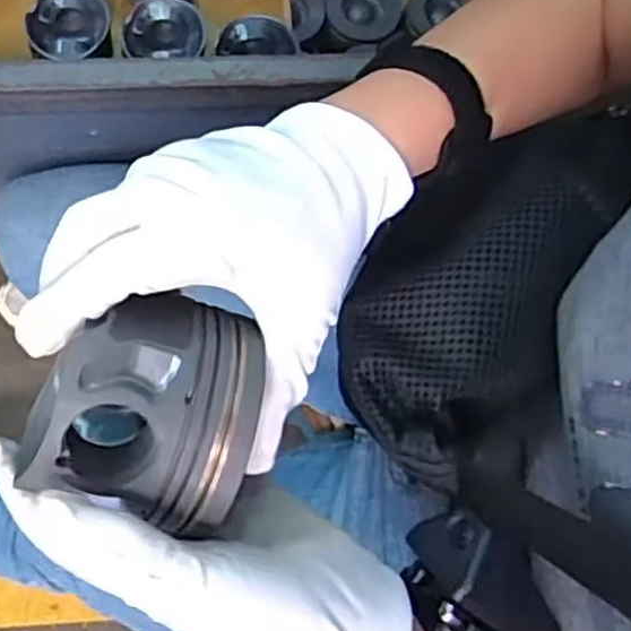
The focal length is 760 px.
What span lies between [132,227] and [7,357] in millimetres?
793

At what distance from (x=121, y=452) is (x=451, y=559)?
0.437 ft

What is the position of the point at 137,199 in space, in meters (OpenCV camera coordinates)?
(-0.068, -0.044, 0.282)

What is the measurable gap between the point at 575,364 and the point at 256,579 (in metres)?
0.147

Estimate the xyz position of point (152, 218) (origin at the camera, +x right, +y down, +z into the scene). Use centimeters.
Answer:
(-6.2, -3.6, 27.9)

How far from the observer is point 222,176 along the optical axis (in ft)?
0.952

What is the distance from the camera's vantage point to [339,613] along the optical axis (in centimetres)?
29.6

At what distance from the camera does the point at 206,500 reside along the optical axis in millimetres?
299

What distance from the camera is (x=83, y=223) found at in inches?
11.09

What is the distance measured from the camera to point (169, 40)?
0.774 meters

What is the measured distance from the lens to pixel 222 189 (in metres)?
0.286

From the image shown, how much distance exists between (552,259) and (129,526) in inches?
8.62

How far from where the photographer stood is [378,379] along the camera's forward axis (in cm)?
35.3

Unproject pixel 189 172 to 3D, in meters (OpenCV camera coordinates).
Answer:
(-0.050, -0.056, 0.291)

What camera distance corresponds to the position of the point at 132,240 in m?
0.277

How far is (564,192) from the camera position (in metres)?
0.378
